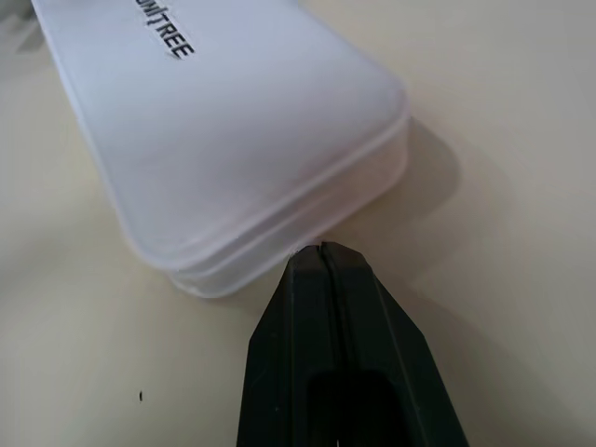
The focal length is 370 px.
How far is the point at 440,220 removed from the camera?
0.106 meters

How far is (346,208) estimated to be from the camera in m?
0.103

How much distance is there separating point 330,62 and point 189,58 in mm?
45

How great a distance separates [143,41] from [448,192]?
0.112m

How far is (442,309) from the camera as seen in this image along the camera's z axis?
0.304 feet

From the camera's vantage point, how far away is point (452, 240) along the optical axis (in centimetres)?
10.2

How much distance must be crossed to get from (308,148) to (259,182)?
0.047ft

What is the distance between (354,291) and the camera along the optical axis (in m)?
0.068

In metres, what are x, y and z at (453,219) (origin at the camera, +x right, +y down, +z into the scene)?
(0.046, -0.001, 0.106)

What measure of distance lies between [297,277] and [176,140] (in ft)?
0.175

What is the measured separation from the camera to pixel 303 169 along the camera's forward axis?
8.5 centimetres

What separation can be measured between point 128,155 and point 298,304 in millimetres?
65

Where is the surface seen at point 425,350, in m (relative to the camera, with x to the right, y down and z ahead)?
(0.022, 0.022, 0.062)

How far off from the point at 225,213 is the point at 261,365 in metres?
0.036

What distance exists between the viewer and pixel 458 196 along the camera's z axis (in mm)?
109

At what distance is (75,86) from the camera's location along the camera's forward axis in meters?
0.120

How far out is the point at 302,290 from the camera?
68mm

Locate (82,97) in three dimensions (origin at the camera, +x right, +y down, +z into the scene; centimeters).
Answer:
(-6.7, -4.0, 11.6)
